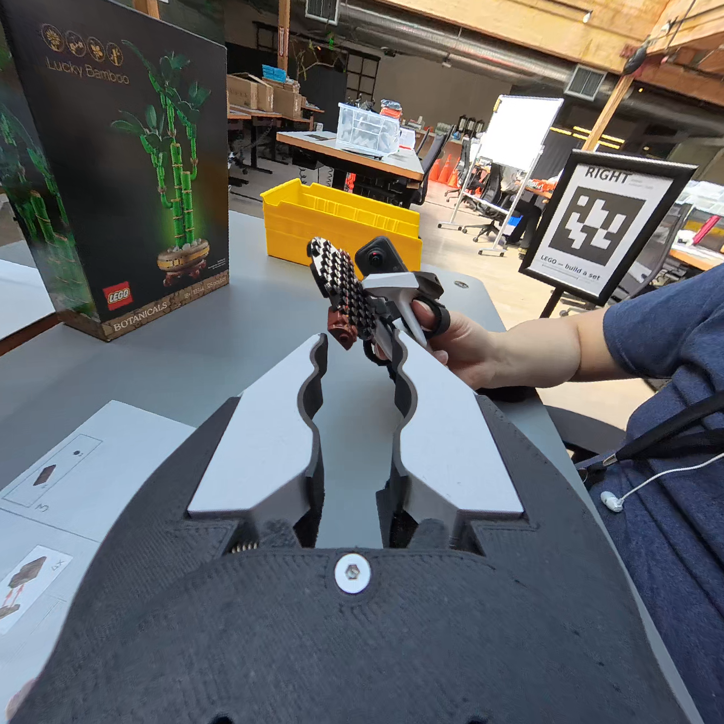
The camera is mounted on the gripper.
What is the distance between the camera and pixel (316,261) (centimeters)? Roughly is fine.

15

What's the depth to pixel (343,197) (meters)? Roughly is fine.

0.67

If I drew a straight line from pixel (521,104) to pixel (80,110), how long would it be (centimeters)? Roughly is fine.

443

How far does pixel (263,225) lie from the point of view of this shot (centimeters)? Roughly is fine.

69

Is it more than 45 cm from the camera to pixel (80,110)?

No

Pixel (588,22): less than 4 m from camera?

No

